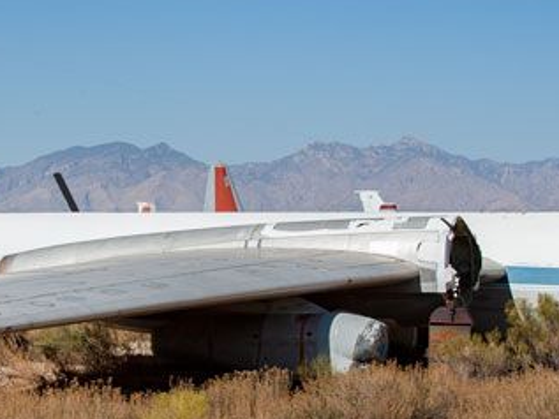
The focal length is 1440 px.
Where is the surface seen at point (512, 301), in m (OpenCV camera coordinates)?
(2.66, 1.06, 16.81)

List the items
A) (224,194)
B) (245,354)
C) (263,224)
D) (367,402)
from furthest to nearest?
(224,194), (263,224), (245,354), (367,402)

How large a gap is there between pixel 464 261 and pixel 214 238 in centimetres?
320

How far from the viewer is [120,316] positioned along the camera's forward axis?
507 inches

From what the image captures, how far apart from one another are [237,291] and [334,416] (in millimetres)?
2020

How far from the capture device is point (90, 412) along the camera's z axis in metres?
10.8

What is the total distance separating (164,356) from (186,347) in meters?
0.43

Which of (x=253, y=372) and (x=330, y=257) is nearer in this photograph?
(x=253, y=372)

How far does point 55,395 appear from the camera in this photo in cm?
1262

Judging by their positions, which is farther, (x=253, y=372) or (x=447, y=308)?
(x=447, y=308)

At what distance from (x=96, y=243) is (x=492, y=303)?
484cm

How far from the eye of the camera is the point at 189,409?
10460mm

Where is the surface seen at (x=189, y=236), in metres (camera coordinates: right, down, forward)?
(-1.12, 0.34, 17.89)

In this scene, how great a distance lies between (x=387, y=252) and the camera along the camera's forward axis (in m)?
16.8

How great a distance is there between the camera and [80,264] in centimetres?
1677

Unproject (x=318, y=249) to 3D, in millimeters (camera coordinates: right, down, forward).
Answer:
(462, 477, 17452)

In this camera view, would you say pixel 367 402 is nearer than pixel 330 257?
Yes

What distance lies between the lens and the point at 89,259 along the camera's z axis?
17.2 metres

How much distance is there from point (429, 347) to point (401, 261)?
1.12 m

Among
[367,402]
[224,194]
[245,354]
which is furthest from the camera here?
[224,194]

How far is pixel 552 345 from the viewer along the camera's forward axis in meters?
16.0

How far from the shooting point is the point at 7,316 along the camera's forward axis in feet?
39.8

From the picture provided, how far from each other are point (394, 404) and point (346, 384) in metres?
0.52
